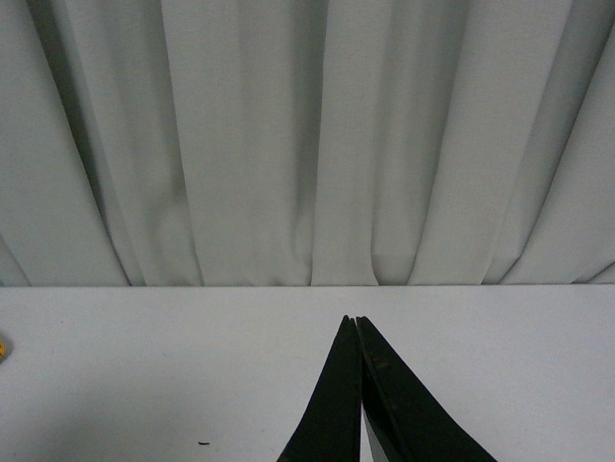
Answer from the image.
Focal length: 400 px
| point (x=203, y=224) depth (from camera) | 446 mm |
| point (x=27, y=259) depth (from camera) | 485 mm |
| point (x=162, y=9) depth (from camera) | 318 mm |
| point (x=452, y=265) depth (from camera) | 478 mm |
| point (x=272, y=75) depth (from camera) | 347 mm |
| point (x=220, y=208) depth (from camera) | 430 mm |
